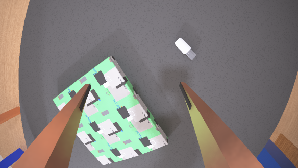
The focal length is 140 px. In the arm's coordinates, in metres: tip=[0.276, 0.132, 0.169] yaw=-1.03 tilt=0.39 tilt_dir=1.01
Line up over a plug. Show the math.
Plug: at (185, 48)
Where the gripper would land: (148, 64)
Error right in the picture ~ 0.061 m
Error up in the picture ~ 0.028 m
Picture right, in the arm's axes = (cos(yaw), sin(yaw)) = (cos(-1.03), sin(-1.03)) = (0.515, -0.857)
Picture up, in the arm's axes = (-sin(yaw), cos(yaw)) = (0.857, 0.515)
Move = error right * picture right + error up * picture up = 0.061 * (0.515, -0.857) + 0.028 * (0.857, 0.515) = (0.055, -0.038) m
Target = tip + move = (0.276, 0.132) + (0.055, -0.038) = (0.331, 0.094) m
Length of the move = sqrt(0.055**2 + (-0.038)**2) = 0.067 m
Lined up before the move (within 0.02 m)? 0.067 >= 0.02, so no
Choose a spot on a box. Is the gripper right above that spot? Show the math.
Box: at (113, 115)
Where the gripper would land: (148, 64)
Error right in the picture ~ -0.062 m
Error up in the picture ~ -0.092 m
Picture right, in the arm's axes = (cos(yaw), sin(yaw)) = (cos(-1.03), sin(-1.03)) = (0.515, -0.857)
Picture up, in the arm's axes = (-sin(yaw), cos(yaw)) = (0.857, 0.515)
Move = error right * picture right + error up * picture up = -0.062 * (0.515, -0.857) + (-0.092) * (0.857, 0.515) = (-0.111, 0.006) m
Target = tip + move = (0.276, 0.132) + (-0.111, 0.006) = (0.165, 0.138) m
Length of the move = sqrt((-0.111)**2 + 0.006**2) = 0.111 m
Lined up (within 0.02 m)? 0.111 >= 0.02, so no
